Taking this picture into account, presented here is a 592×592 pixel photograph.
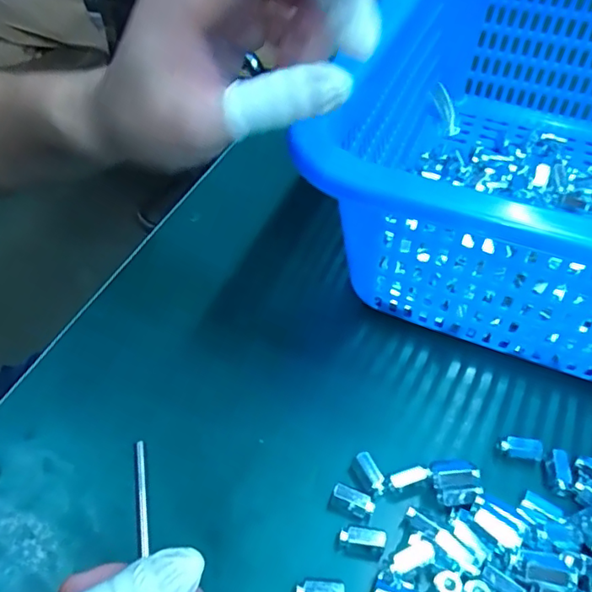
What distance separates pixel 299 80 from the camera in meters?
0.194

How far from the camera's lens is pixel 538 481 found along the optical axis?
285mm

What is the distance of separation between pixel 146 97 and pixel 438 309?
196mm

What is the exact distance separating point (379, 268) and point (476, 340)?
7.9cm

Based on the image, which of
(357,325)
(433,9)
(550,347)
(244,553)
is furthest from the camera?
(433,9)

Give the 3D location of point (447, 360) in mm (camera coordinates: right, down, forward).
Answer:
(97, 41, 346)

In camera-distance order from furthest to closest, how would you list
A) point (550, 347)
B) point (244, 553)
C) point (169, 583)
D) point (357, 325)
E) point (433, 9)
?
point (433, 9) → point (357, 325) → point (550, 347) → point (244, 553) → point (169, 583)

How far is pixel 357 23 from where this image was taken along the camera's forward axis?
0.641ft

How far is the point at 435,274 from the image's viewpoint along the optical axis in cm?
29.0

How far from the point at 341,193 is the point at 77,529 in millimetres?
217

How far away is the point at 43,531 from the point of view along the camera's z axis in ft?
0.908

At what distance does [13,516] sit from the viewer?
27.7 centimetres

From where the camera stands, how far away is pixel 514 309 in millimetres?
284

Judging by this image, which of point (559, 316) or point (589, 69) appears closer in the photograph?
point (559, 316)

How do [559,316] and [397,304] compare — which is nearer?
[559,316]

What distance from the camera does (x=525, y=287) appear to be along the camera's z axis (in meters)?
0.267

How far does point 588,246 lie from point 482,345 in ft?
0.419

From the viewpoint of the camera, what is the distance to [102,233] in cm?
162.5

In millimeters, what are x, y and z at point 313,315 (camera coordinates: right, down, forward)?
(11, 13, 351)

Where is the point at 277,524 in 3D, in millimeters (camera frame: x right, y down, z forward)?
(-9, 114, 271)

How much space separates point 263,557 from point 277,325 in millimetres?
136

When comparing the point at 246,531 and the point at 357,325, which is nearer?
the point at 246,531

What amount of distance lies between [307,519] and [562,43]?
43.9 centimetres
